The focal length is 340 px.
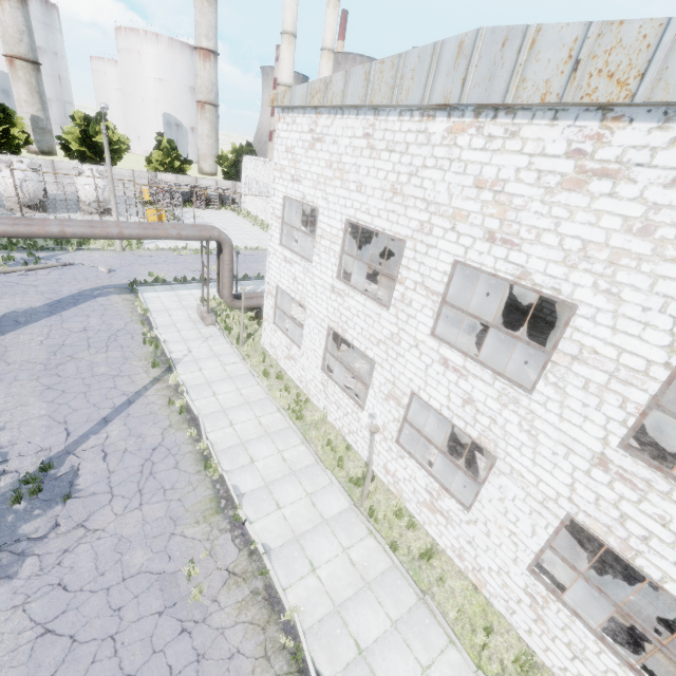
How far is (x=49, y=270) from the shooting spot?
73.6 ft

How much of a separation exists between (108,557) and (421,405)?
12.1m

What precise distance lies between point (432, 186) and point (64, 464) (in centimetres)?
1330

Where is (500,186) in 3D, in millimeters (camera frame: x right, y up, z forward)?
(3407, 3185, 7102)

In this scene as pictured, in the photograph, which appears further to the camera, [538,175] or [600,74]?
[538,175]

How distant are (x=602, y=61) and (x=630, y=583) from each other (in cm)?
1275

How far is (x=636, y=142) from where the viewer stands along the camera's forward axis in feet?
17.5

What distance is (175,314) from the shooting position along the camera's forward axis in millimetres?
20078

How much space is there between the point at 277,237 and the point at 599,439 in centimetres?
1346

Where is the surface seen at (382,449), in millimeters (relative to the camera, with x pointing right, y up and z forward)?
(1535, -3809, 11555)

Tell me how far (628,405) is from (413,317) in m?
5.01

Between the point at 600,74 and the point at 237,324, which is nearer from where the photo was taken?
the point at 600,74

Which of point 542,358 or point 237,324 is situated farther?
point 237,324

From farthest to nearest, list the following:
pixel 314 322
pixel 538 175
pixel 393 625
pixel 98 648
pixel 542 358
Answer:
pixel 314 322 > pixel 542 358 > pixel 393 625 > pixel 98 648 > pixel 538 175

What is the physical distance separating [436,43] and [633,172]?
5025mm

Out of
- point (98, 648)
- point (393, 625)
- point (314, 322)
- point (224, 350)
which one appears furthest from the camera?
point (224, 350)

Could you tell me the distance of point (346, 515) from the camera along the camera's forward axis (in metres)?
10.4

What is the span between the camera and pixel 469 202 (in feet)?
25.3

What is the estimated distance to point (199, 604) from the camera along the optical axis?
784 cm

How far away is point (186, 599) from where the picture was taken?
7883 mm

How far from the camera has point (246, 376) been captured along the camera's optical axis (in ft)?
52.0

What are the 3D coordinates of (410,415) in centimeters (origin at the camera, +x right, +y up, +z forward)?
(313, -336, 1462)

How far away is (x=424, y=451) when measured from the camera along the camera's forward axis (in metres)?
12.8
